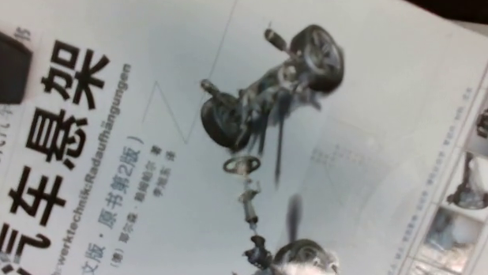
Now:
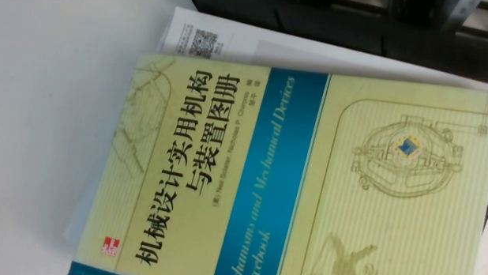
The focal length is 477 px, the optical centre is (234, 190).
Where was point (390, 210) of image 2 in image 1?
out of view
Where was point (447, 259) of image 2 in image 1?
out of view
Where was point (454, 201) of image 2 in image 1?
out of view
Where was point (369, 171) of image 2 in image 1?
out of view
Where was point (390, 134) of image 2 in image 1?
out of view
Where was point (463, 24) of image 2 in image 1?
out of view
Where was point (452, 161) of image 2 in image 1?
out of view
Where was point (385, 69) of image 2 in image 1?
out of view
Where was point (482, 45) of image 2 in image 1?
out of view
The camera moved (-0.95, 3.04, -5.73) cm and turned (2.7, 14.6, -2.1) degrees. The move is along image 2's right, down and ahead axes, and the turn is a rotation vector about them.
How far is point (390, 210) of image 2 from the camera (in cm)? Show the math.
In image 1: out of view, so can't triangulate
Estimated depth ≈ 30.9 cm
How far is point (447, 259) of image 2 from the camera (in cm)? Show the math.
In image 1: out of view, so can't triangulate
Estimated depth ≈ 29.2 cm
